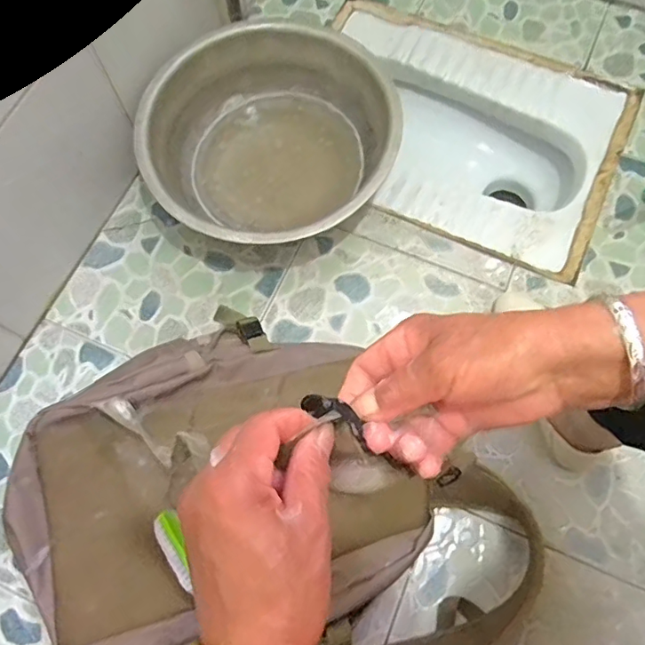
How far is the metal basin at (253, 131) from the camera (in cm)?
76.0
